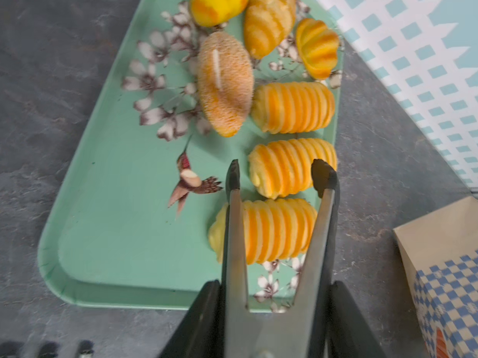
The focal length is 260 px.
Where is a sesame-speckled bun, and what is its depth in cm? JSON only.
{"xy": [225, 81], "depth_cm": 27.2}
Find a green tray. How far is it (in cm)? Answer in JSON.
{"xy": [120, 256], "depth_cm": 23.4}
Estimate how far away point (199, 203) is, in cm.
28.5
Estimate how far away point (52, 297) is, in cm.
20.5
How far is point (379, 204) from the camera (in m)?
0.506
